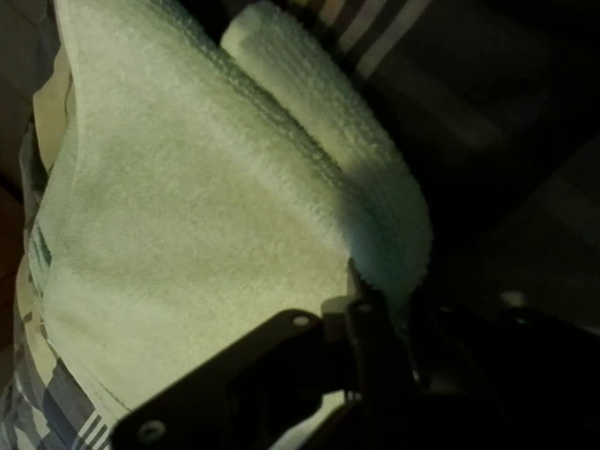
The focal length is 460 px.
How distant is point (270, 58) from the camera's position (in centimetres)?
16.1

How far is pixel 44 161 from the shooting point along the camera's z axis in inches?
14.77

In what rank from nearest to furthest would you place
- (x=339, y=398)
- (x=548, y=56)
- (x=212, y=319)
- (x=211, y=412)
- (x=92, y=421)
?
(x=211, y=412)
(x=548, y=56)
(x=339, y=398)
(x=212, y=319)
(x=92, y=421)

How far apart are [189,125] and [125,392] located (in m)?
0.23

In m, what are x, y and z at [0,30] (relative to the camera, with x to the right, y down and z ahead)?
(-0.966, -0.627, 1.492)

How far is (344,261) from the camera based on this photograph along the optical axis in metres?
0.16

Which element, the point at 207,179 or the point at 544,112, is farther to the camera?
the point at 207,179

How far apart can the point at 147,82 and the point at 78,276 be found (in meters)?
0.15

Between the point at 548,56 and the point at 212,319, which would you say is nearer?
the point at 548,56

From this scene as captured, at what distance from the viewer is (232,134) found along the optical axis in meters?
0.17

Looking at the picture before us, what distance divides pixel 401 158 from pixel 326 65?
0.136 feet

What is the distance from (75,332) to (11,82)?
1.66 meters

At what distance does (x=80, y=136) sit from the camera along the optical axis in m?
0.23

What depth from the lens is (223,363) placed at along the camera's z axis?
0.339ft

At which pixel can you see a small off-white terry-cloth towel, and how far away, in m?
(174, 188), 0.202 m

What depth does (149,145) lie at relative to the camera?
20.2 centimetres

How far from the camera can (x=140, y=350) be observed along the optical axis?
0.28 meters

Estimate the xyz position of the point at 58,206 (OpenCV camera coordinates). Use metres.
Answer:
(-0.154, -0.012, 0.294)
